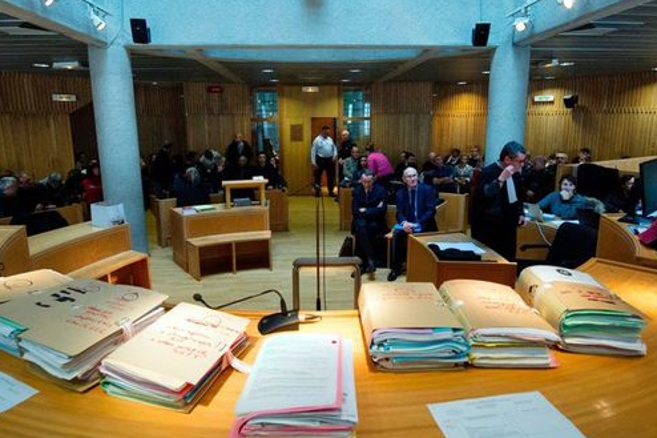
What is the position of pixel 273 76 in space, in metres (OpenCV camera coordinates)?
(-1.39, -3.56, 11.43)

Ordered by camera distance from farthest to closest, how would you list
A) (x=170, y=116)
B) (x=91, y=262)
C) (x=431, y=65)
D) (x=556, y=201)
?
(x=170, y=116)
(x=431, y=65)
(x=556, y=201)
(x=91, y=262)

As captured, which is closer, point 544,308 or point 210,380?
point 210,380

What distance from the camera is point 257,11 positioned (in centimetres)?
639

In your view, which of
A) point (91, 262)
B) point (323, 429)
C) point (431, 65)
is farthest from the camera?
point (431, 65)

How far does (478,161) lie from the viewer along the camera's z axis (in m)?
10.9

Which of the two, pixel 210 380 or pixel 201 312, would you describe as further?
pixel 201 312

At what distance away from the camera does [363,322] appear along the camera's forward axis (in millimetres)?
1718

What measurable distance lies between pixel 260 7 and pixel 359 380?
20.1 ft

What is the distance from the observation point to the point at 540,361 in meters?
1.50

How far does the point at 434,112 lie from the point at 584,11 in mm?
9390

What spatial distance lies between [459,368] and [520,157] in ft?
9.62

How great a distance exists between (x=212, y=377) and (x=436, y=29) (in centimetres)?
643

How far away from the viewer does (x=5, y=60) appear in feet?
27.8

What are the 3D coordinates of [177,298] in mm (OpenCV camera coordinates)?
(-1716, 905, 5150)

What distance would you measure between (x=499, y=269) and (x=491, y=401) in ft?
8.13

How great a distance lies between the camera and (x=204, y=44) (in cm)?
645

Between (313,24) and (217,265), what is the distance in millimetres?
3674

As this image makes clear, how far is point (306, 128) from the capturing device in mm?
13374

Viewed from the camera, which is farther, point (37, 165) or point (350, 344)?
point (37, 165)

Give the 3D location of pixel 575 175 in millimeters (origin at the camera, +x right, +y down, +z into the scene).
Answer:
(4182, -746, 7889)

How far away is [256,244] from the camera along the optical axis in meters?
6.64

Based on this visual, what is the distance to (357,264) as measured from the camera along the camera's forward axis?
7.88 feet
